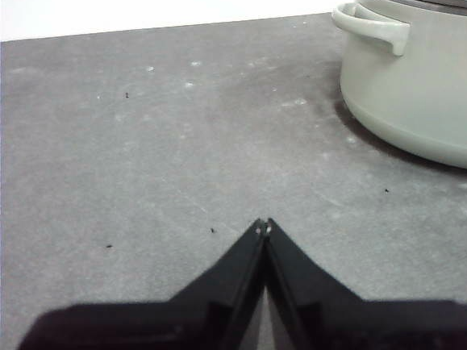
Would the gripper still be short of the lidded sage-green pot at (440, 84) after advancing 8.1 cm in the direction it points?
yep
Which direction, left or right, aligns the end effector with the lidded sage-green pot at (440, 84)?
Right!
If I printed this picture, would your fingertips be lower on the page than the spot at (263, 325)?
Nope
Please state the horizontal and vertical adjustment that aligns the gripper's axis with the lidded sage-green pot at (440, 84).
13.1 cm to the right, 2.7 cm up
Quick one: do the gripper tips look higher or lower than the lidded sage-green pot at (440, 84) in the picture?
Lower
